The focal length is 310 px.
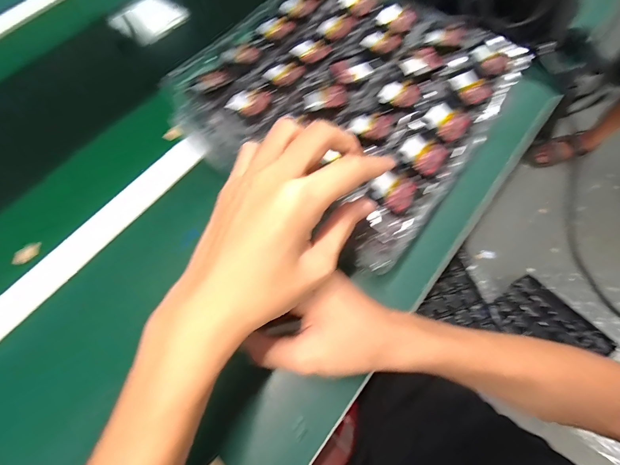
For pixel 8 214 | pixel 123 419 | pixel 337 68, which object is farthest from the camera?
pixel 8 214

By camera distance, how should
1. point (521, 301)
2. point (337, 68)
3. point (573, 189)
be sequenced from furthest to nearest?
point (573, 189)
point (521, 301)
point (337, 68)

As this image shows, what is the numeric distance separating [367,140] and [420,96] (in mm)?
78

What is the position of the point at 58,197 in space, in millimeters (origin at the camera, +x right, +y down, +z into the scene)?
(-406, -57, 503)

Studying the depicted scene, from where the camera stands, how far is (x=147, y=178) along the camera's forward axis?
0.360 m

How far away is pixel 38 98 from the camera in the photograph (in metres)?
0.775

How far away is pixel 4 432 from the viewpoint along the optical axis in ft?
0.884

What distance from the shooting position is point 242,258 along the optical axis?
178 millimetres

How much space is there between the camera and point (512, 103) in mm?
404

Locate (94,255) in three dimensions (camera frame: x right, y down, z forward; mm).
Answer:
(-228, 25, 331)

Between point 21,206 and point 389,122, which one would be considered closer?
point 389,122

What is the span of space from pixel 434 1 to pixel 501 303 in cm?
86.1

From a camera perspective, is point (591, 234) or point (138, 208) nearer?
point (138, 208)

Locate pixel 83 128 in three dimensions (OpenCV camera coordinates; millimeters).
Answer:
(-629, -287, 865)

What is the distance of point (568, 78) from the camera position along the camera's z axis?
1.351ft

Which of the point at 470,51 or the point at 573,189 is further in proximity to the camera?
the point at 573,189

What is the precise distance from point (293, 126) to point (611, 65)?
1.244 m

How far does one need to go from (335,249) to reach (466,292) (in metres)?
0.902

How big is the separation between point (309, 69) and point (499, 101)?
193 millimetres

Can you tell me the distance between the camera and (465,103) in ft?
0.989

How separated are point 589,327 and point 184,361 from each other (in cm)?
111.7

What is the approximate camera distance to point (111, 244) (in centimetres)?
33.7

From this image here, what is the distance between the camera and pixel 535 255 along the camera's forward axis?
1.078m
